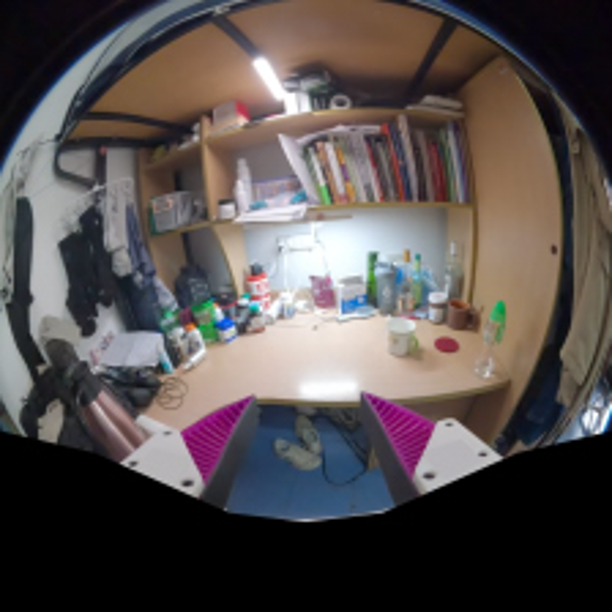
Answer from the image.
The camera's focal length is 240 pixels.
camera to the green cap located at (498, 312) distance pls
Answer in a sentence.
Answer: That's 458 millimeters.
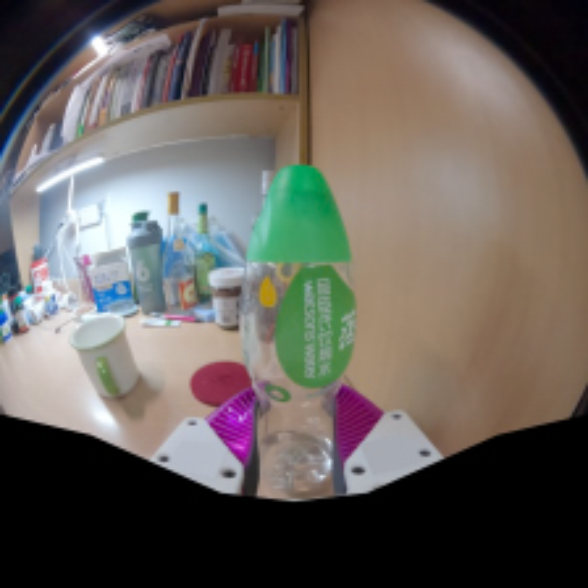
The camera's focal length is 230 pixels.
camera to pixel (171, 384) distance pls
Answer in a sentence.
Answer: That's 269 millimeters.
